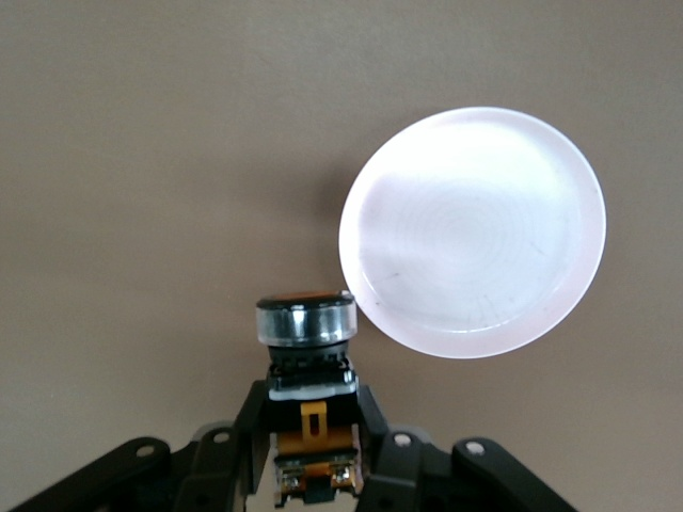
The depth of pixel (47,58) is 29.5 centimetres.
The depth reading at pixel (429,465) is 11.0 centimetres.
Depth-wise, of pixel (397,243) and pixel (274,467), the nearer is pixel (274,467).
